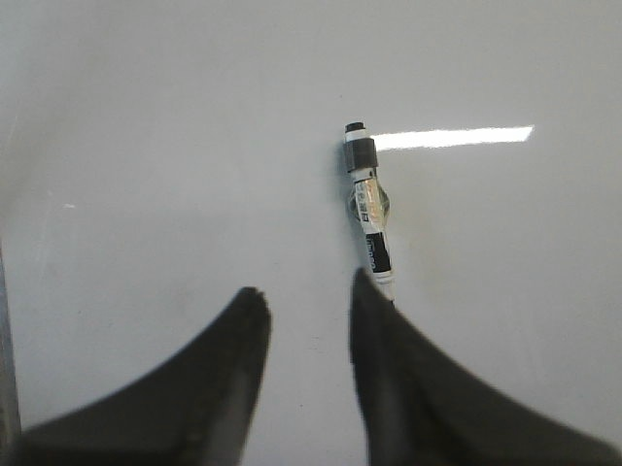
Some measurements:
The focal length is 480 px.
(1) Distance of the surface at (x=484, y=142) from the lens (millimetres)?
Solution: 356 millimetres
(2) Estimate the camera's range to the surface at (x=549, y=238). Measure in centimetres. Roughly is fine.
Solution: 36 centimetres
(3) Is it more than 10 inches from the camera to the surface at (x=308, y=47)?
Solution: yes
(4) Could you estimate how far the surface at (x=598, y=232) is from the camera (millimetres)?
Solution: 357 millimetres
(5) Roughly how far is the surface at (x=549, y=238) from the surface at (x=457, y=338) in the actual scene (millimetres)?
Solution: 102 millimetres
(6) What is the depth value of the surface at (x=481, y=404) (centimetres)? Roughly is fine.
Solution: 7 centimetres
